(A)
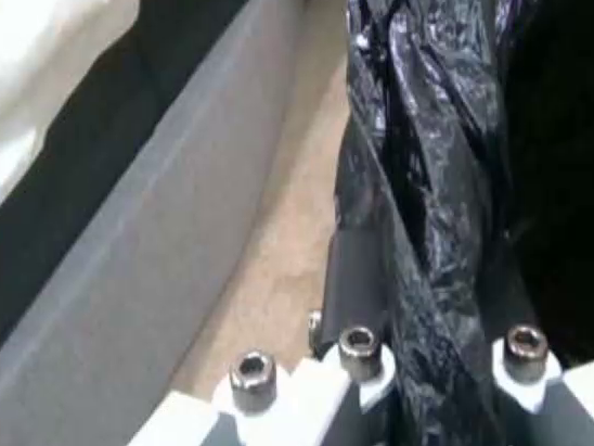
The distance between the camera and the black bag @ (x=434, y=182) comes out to 10.2 cm.
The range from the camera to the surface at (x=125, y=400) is 57.4 cm.
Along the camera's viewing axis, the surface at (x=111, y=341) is 54.9 cm out.
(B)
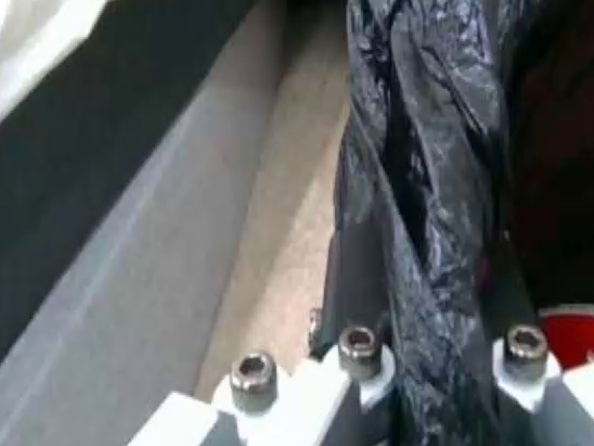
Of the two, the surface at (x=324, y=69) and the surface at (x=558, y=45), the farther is the surface at (x=324, y=69).
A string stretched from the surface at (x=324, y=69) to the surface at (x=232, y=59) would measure 27.2 cm.
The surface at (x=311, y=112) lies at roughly 91.9 cm from the camera.
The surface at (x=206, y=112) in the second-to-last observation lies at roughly 67.1 cm from the camera.
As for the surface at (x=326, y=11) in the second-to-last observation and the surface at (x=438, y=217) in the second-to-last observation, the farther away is the surface at (x=326, y=11) in the second-to-last observation.
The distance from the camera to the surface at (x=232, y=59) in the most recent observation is 77.6 cm.
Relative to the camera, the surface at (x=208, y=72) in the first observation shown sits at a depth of 70.6 cm.
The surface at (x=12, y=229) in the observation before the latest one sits 47.0 cm from the camera.
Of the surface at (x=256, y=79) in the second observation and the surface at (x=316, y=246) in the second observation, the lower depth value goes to the surface at (x=316, y=246) in the second observation.
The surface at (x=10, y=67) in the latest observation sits 39.2 cm from the camera.
